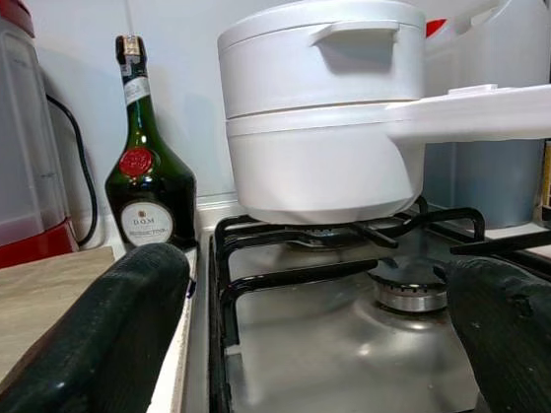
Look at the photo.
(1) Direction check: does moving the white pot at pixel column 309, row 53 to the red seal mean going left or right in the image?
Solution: left
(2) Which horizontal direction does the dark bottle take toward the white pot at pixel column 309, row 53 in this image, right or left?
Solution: right
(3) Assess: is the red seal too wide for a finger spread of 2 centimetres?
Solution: yes
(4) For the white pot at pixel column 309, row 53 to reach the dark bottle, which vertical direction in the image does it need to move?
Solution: down
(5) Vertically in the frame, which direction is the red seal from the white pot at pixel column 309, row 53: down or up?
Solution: down
